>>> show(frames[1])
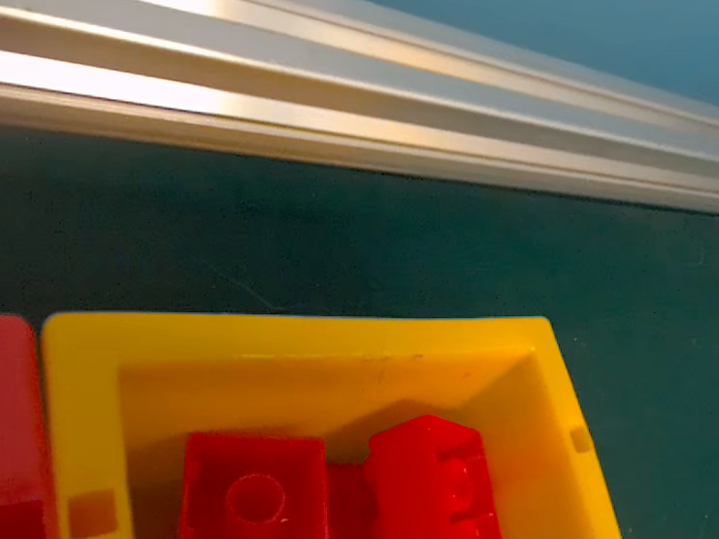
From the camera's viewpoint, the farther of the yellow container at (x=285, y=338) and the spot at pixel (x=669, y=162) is the spot at pixel (x=669, y=162).
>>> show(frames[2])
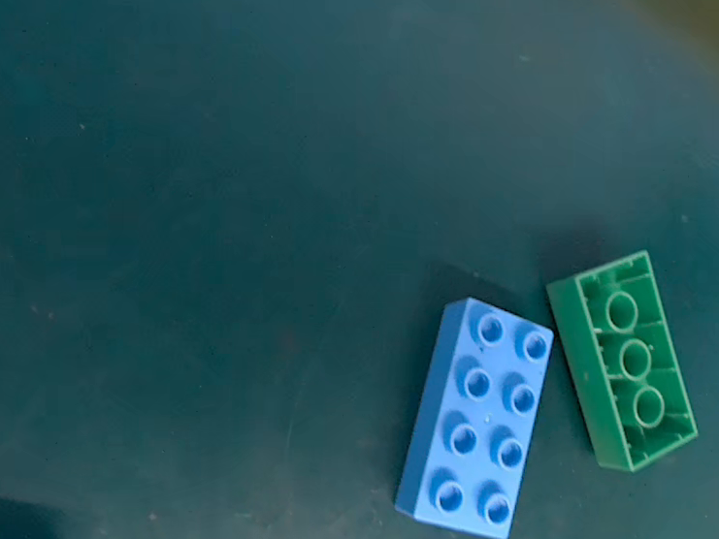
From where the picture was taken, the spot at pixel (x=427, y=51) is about 8.9 in away.
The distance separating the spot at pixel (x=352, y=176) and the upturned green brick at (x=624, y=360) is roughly 4.3 in.
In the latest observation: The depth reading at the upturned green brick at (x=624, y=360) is 8.4 in.
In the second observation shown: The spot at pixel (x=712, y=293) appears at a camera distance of 9.6 in.
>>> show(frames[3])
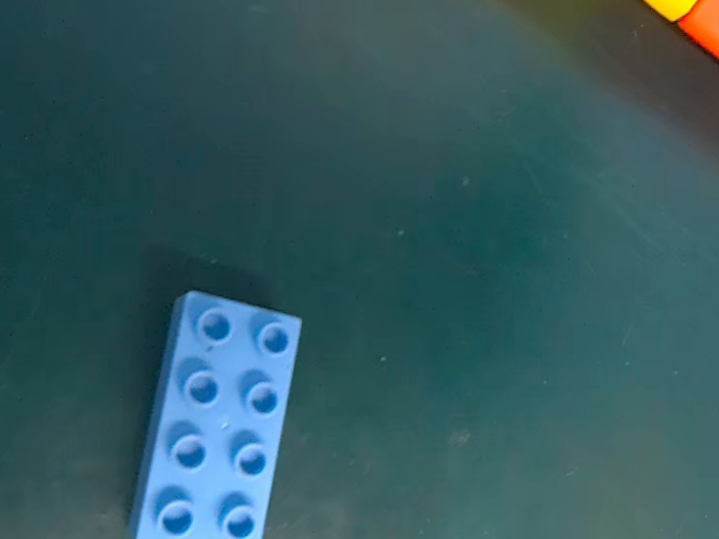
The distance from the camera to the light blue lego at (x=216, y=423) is 7.4 in.
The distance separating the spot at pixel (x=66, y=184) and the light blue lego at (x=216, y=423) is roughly 2.9 in.
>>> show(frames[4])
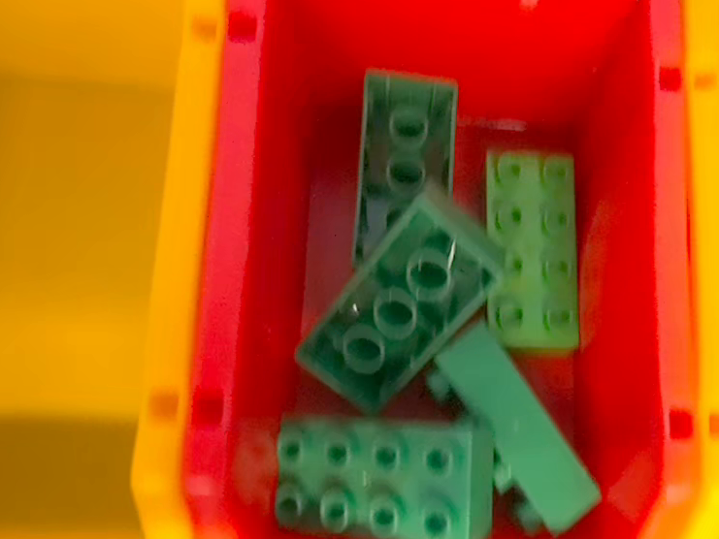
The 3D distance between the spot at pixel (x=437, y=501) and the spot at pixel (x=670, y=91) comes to 4.8 in.
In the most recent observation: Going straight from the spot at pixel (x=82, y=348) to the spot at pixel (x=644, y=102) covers 7.5 in.
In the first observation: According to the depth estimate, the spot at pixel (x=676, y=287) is 13.2 in from the camera.
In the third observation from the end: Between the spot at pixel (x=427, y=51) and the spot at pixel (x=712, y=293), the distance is 5.7 in.
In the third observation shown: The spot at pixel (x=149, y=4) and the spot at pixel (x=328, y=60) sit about 2.1 in from each other.
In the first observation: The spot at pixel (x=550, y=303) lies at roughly 11.3 in from the camera.
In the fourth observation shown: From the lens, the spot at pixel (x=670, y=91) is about 6.6 in away.
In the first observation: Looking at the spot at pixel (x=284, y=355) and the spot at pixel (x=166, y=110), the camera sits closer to the spot at pixel (x=284, y=355).
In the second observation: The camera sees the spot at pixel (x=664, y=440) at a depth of 8.1 in.
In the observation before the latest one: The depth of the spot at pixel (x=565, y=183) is 10.6 in.
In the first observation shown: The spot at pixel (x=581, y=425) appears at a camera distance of 6.3 in.
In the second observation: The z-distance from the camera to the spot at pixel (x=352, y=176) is 8.4 in.
